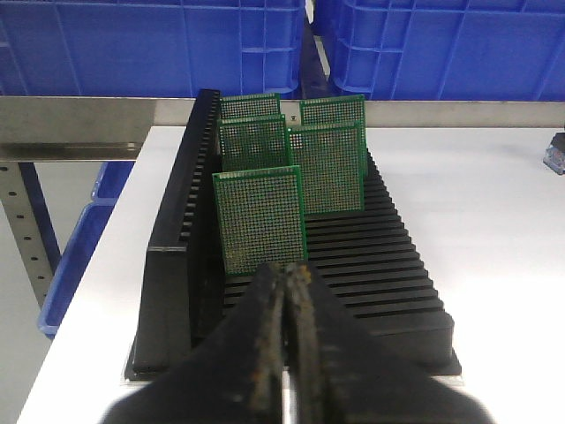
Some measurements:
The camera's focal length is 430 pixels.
Prompt: Report the depth value at the spot at pixel (382, 186).
A: 20.7 centimeters
B: 39.5 centimeters
C: 10.8 centimeters
D: 5.7 centimeters
Response: B

Prompt: If I drew a straight line from the spot at pixel (134, 177) to the spot at pixel (131, 203), how long would it be?
A: 2.3 centimeters
B: 4.9 centimeters
Response: B

Prompt: Depth estimate for the spot at pixel (237, 375), please.
A: 10.6 centimeters
B: 6.6 centimeters
C: 4.1 centimeters
D: 17.0 centimeters
Response: B

Prompt: What's the distance to the spot at pixel (547, 220) from the camera position?
A: 81.8 centimeters
B: 159.0 centimeters
C: 42.1 centimeters
Response: C

Prompt: how far the spot at pixel (505, 202) from the spot at pixel (237, 375)
A: 28.5 centimeters
B: 108.6 centimeters
C: 69.5 centimeters
D: 44.5 centimeters
Response: D

Prompt: distance camera the spot at pixel (505, 202)
A: 44.4 centimeters
B: 9.9 centimeters
C: 20.9 centimeters
Response: A

